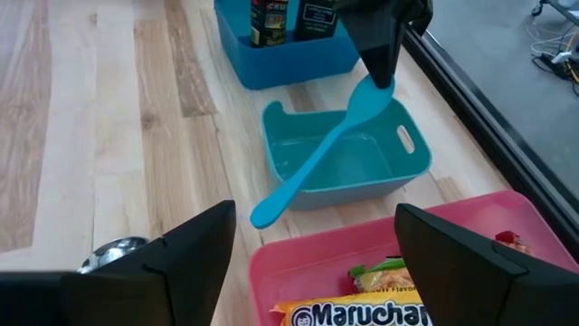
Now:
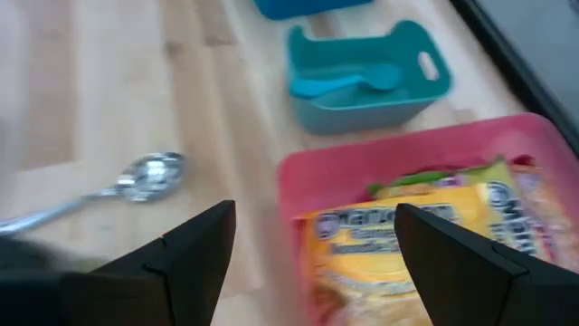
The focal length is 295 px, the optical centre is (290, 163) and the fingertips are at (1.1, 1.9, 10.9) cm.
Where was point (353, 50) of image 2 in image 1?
[333, 122]
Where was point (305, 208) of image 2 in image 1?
[283, 297]
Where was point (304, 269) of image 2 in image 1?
out of view
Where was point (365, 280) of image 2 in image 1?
out of view
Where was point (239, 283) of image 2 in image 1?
out of view
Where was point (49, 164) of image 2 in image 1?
out of view
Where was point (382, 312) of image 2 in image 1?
out of view
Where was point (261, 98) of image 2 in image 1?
[238, 172]
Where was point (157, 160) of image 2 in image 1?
[121, 247]
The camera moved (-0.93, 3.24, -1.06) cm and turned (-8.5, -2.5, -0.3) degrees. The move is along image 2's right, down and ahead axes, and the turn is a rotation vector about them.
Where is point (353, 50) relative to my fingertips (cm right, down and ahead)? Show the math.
Same point in image 1: (333, 122)
Lens distortion: small
Corrected for the turn = (333, 122) rotated by (8.5, 2.5, 0.3) degrees = (348, 76)
Parallax in y = 76 - 50 = 26 px
Pixels from centre = 76 - 163 = -87 px
Depth = (focal length × move down - pixels from centre × move ahead) / parallax = (295 × 3.24 - (-87) × (-1.06)) / 26 = (955.8 - 92.22) / 26 = 863.58 / 26 = 33.2 cm
Right of the camera = (x - centre x) × depth / focal length = (353 - 290) × 33.2 / 295 = 7.1 cm
Down from the camera = (y - centre y) × depth / focal length = (50 - 163) × 33.2 / 295 = -12.7 cm
From the fingertips = (right, down, depth) - fingertips = (7.1, -12.7, 33.2) - (1.1, 1.9, 10.9) = (6.0, -14.6, 22.3) cm
If I closed now, would that point be between the fingertips? no
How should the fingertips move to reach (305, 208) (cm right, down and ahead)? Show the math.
Same point in image 1: (283, 297)
Lens distortion: small
Corrected for the turn = (283, 297) rotated by (8.5, 2.5, 0.3) degrees = (295, 247)
Parallax in y = 247 - 208 = 39 px
Pixels from centre = 247 - 163 = 84 px
Depth = (focal length × move down - pixels from centre × move ahead) / parallax = (295 × 3.24 - 84 × (-1.06)) / 39 = (955.8 - (-89.04)) / 39 = 1044.84 / 39 = 26.8 cm
Right of the camera = (x - centre x) × depth / focal length = (305 - 290) × 26.8 / 295 = 1.4 cm
Down from the camera = (y - centre y) × depth / focal length = (208 - 163) × 26.8 / 295 = 4.1 cm
From the fingertips = (right, down, depth) - fingertips = (1.4, 4.1, 26.8) - (1.1, 1.9, 10.9) = (0.3, 2.2, 15.9) cm
If I closed now, would that point be between the fingertips? no
